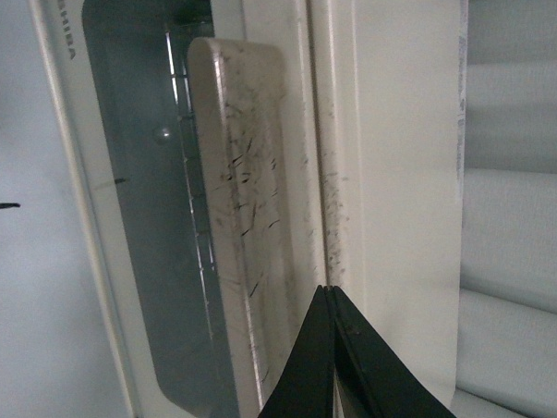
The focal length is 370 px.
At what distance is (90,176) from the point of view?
0.208 m

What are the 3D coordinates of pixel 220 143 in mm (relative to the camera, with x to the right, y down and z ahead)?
(-14, -16, 91)

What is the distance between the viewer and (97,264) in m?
0.224

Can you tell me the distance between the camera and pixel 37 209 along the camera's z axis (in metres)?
0.229

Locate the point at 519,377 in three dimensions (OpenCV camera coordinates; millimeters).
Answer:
(191, 134, 285)

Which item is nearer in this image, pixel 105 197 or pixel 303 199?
pixel 303 199

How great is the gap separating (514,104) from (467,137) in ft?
0.120

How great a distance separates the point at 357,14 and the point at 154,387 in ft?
0.755

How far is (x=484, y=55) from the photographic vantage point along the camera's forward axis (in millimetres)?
249

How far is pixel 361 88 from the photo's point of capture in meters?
0.116

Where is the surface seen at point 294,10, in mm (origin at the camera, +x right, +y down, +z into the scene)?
(4, -53, 98)

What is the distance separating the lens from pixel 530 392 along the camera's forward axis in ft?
0.932

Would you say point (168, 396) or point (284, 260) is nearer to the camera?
point (284, 260)

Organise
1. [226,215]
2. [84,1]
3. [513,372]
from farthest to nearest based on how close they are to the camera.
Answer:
[513,372] > [84,1] > [226,215]

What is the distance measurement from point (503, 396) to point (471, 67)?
26.3 cm

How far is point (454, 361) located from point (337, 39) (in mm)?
300

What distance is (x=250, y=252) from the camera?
0.102m

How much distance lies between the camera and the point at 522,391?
0.288 metres

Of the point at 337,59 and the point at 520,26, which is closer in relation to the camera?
the point at 337,59

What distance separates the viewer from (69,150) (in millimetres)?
208

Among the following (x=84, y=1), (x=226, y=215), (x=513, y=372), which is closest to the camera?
(x=226, y=215)

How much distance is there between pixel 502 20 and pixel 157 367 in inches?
12.50

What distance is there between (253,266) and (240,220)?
0.015m
